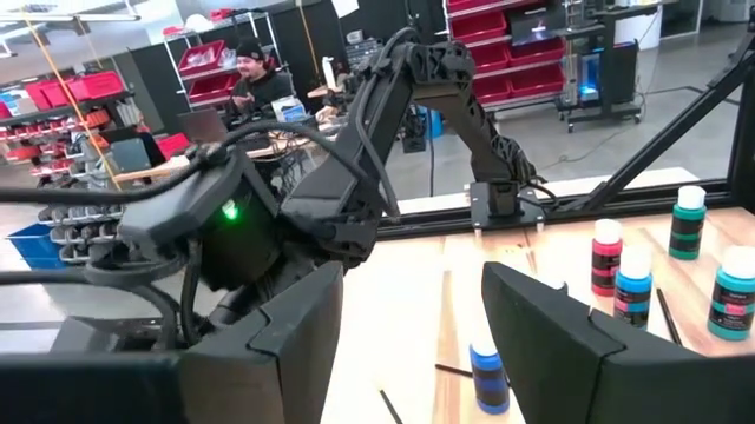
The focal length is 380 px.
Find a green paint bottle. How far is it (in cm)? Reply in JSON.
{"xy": [688, 219], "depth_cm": 50.2}
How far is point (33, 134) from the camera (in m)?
2.426
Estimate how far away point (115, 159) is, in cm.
229.3
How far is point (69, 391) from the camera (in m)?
0.035
